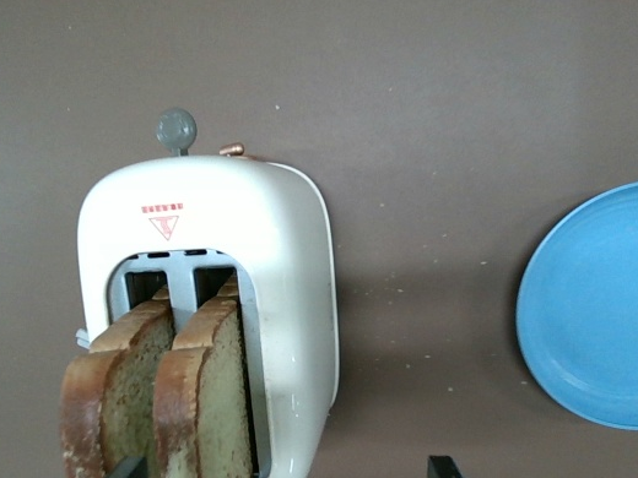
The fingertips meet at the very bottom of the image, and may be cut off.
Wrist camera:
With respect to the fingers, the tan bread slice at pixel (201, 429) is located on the left.
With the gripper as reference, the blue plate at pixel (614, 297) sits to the right.
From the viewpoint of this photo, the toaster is 254 millimeters away.
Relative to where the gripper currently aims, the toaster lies 63 millimeters to the left and 89 millimeters up.
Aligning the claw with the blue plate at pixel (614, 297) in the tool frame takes 248 millimeters to the right and 35 millimeters up.
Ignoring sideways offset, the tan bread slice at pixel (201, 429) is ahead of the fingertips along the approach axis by 47 millimeters.
